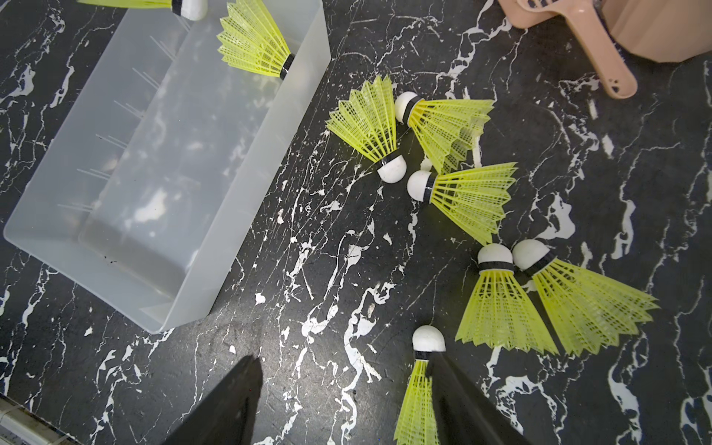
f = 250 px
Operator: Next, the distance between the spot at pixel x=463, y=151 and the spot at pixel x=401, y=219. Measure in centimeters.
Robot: 8.6cm
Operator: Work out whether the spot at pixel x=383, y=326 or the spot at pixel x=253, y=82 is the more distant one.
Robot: the spot at pixel x=253, y=82
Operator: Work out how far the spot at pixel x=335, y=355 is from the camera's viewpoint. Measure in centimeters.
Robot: 23.0cm
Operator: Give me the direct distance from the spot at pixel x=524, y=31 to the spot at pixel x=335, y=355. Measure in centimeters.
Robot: 35.3cm
